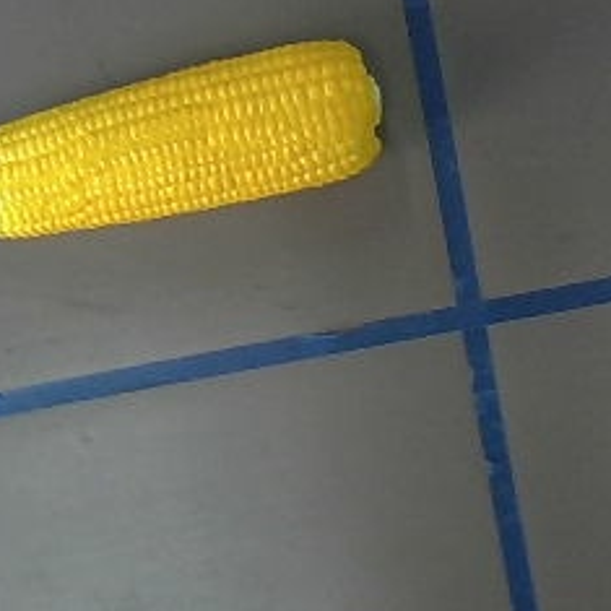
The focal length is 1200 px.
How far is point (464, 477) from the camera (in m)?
0.470
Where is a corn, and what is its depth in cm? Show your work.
Location: (141, 141)
Endpoints: (121, 87), (151, 219)
Span in pixels = √((151 − 121)² + (219 − 87)²) = 135 px
Real span ≈ 4.8 cm
Distance = focal length × real span / span in pixels = 1200 × 4.8 / 135 = 42.7 cm
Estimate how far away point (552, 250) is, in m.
0.463
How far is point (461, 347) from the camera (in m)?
0.467
